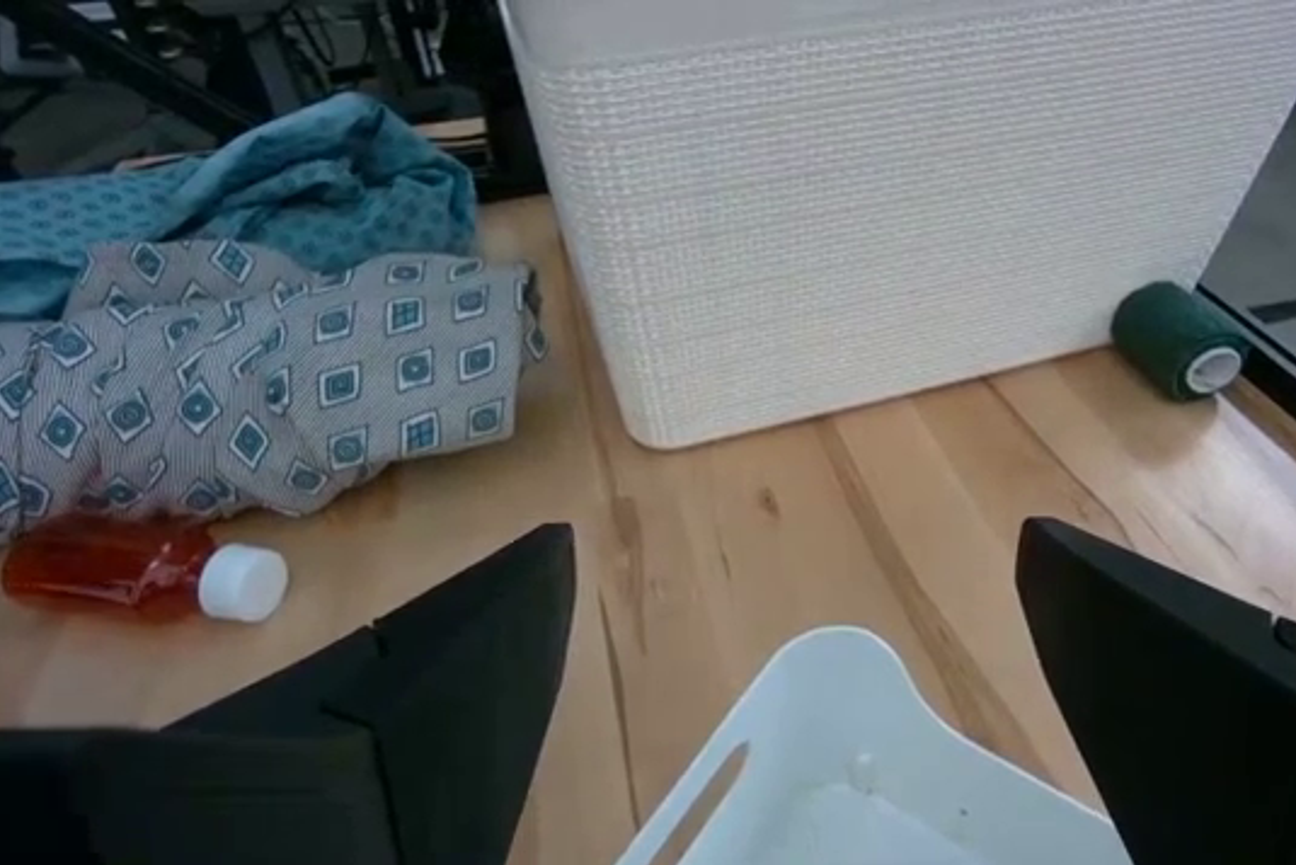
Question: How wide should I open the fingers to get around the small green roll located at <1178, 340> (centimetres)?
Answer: 4.7 cm wide.

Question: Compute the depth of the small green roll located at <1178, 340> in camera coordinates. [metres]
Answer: Roughly 0.404 m.

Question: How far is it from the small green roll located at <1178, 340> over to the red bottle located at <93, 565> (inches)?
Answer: The distance is about 20.1 in.

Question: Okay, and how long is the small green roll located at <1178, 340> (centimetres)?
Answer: About 6.7 cm, I think.

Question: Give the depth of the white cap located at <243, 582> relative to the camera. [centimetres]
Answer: I'd estimate 31.6 cm.

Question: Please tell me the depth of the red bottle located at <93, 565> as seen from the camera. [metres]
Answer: 0.325 m from the camera.

